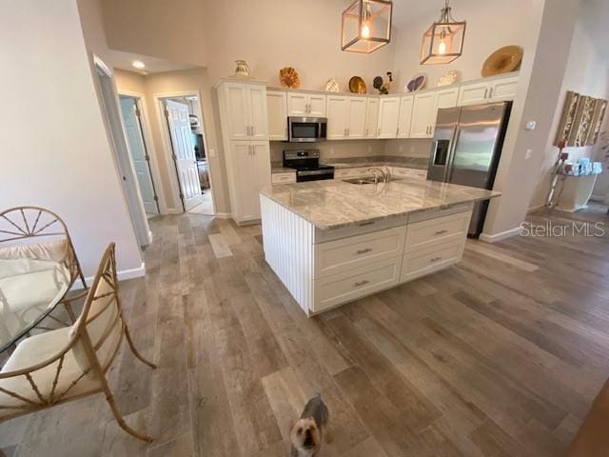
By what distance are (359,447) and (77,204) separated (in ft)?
9.45

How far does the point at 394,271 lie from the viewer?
219 centimetres

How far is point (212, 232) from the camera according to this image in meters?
3.90

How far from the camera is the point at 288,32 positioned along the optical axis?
422 centimetres

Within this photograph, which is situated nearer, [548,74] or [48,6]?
[48,6]

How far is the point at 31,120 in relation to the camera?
1988 millimetres

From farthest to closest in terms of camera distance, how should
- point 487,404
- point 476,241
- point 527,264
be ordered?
point 476,241 > point 527,264 > point 487,404

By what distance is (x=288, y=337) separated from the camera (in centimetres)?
182

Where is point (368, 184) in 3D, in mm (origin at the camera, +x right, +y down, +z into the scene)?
(721, -497, 2754)

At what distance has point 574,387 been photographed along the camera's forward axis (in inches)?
56.9

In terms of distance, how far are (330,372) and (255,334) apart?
63 centimetres

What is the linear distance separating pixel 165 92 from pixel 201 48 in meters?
1.01

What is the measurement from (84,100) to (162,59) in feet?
6.37

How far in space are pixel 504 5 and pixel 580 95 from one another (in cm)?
235

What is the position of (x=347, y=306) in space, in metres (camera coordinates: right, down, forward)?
(0.38, 0.68, 2.15)

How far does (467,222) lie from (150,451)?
2.95m

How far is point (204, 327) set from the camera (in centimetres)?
193

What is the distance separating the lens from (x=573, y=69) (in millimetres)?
4094

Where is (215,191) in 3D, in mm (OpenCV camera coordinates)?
(-1651, -680, 4551)

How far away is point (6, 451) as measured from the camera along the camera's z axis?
3.82ft

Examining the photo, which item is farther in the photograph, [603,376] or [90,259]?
[90,259]

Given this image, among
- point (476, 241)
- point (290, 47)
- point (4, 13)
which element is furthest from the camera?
point (290, 47)
